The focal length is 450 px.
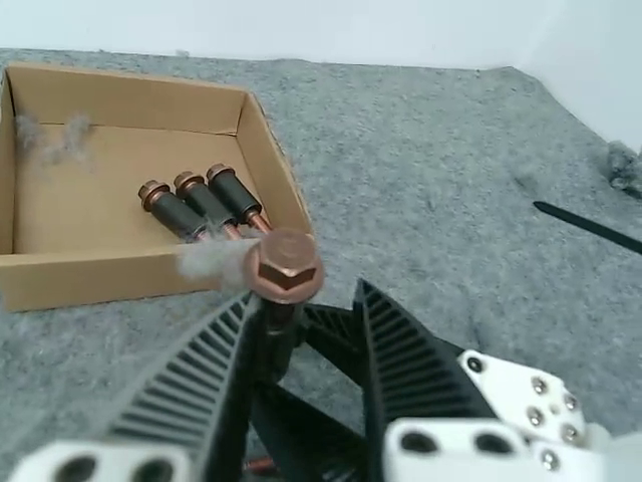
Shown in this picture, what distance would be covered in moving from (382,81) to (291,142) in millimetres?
200

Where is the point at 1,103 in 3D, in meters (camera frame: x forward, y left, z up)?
(0.293, 0.206, 0.092)

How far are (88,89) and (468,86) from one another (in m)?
0.490

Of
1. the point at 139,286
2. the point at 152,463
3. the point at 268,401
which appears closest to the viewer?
the point at 152,463

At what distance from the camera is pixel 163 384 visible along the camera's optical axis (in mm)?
92

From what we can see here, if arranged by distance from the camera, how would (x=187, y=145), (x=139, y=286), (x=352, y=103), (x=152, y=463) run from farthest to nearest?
1. (x=352, y=103)
2. (x=187, y=145)
3. (x=139, y=286)
4. (x=152, y=463)

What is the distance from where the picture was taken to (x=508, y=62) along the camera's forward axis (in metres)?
0.736

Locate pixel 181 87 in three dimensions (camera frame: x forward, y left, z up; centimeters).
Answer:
(35.3, 10.8, 12.2)

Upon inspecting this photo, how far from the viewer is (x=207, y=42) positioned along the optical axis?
1.600ft

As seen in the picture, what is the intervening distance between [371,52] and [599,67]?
1.112ft

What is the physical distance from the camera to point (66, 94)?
1.093 ft

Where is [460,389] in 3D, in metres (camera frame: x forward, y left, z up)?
(0.086, -0.027, -0.027)

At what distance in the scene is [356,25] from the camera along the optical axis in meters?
0.560

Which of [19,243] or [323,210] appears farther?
[323,210]

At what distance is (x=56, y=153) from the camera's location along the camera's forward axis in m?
0.331

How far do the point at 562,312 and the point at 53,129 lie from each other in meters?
0.428

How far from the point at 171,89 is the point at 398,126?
0.853 feet

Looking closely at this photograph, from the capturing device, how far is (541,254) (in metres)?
0.423

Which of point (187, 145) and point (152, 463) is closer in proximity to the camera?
point (152, 463)

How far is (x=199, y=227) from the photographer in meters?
0.295

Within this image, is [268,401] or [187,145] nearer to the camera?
[268,401]

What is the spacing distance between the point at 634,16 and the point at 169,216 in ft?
2.136

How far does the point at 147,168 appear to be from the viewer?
0.345 meters
